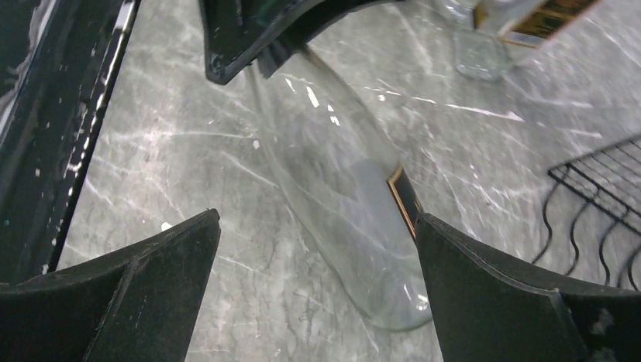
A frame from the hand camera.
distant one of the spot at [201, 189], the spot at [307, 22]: the spot at [201, 189]
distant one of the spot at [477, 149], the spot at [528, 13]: the spot at [477, 149]
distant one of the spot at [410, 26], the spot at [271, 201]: the spot at [410, 26]
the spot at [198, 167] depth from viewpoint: 11.9 inches
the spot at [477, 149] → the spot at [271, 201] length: 9.1 inches
